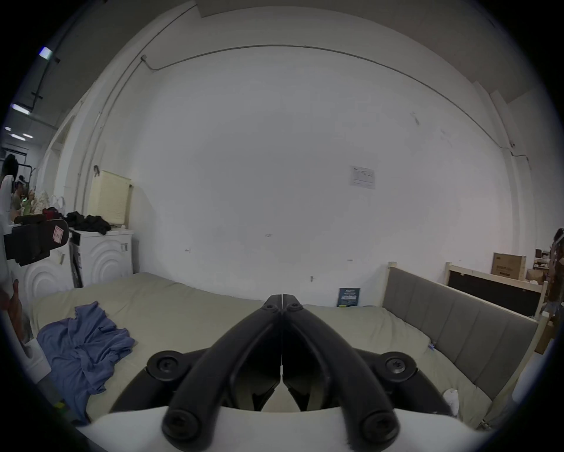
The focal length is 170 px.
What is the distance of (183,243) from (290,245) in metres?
0.86

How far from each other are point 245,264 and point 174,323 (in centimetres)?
65.7

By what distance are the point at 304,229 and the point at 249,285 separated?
58.2cm

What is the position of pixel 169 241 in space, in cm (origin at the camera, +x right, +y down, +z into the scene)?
(-95.6, 12.9, 121.4)

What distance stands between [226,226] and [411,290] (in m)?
1.33

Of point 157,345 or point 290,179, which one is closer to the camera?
point 157,345

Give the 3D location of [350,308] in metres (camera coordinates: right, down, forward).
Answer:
(0.495, 0.593, 1.053)

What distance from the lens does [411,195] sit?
1.15 metres

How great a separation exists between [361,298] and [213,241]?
123.7cm

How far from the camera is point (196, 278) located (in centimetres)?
119.5

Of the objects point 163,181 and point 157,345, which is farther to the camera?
point 163,181

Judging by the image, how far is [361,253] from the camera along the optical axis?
1162 mm

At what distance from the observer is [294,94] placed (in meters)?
1.20

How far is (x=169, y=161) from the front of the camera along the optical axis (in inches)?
48.37

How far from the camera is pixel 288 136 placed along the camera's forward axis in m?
1.20

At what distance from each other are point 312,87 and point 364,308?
193.0 centimetres

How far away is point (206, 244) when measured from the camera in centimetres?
120.0

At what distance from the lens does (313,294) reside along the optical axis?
1.17m

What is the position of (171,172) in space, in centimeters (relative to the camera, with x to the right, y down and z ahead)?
(-97.7, -47.8, 122.5)

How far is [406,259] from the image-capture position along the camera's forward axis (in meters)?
1.14

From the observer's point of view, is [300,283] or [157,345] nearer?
[157,345]
